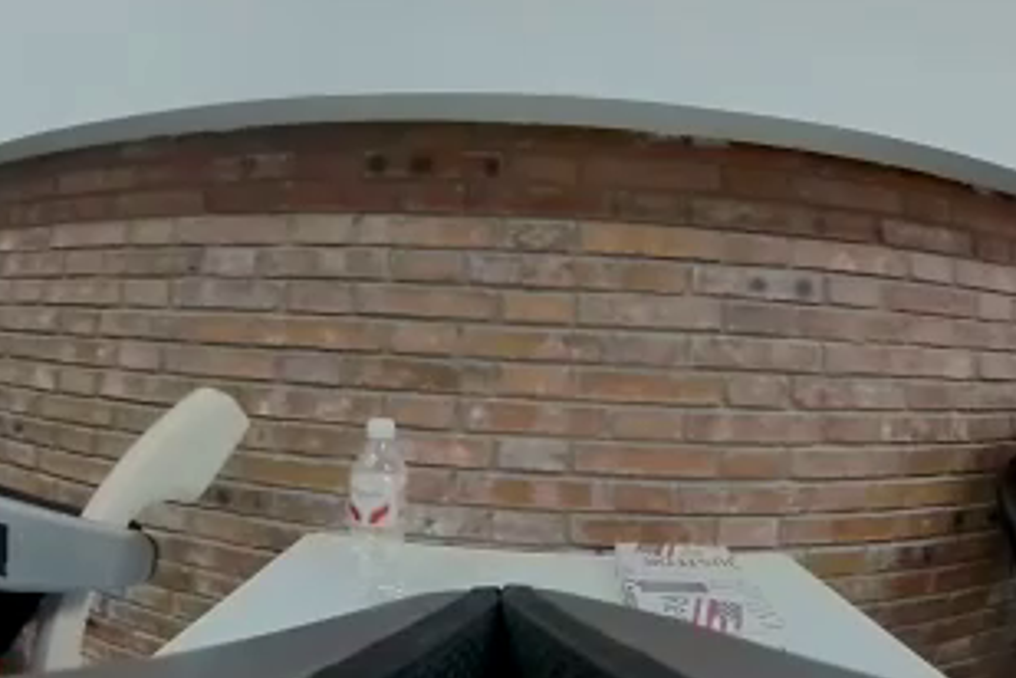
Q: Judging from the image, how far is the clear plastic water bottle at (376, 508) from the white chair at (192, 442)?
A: 376 millimeters
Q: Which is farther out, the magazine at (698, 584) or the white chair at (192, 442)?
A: The magazine
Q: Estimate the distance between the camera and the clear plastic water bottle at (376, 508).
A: 559 millimeters
